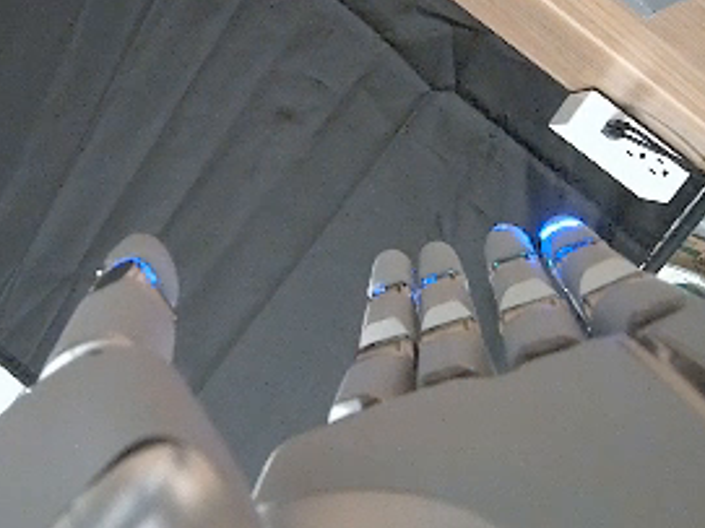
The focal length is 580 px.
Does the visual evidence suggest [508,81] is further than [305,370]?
No

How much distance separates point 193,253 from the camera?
2.929 ft

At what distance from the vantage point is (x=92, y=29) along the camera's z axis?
2.689ft

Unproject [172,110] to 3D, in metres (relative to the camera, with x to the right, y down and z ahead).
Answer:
(-0.277, -0.216, 0.846)

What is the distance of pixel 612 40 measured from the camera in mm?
523

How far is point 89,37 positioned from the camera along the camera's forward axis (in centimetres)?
82.3

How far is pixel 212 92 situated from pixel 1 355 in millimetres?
559

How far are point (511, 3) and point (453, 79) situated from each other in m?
0.217

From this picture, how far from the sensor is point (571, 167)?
2.676 feet

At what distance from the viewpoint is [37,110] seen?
85.5 cm

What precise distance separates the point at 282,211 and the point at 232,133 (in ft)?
0.433

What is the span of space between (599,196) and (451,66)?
0.259 m

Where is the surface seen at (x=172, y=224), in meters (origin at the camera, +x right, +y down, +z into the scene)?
(-0.288, -0.058, 0.886)

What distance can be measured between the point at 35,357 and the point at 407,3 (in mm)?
792

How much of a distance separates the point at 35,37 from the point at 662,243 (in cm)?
95.2

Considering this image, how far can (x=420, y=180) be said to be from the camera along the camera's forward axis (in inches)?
32.91

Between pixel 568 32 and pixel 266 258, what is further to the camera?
pixel 266 258

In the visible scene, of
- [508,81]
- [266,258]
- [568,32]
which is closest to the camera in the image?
[568,32]

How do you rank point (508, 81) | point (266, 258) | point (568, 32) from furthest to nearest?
1. point (266, 258)
2. point (508, 81)
3. point (568, 32)

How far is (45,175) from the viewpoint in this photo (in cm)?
87.8

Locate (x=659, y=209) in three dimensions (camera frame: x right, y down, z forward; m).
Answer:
(0.405, -0.070, 0.818)

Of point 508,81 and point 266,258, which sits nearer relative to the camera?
point 508,81

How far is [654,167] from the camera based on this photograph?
0.664 meters
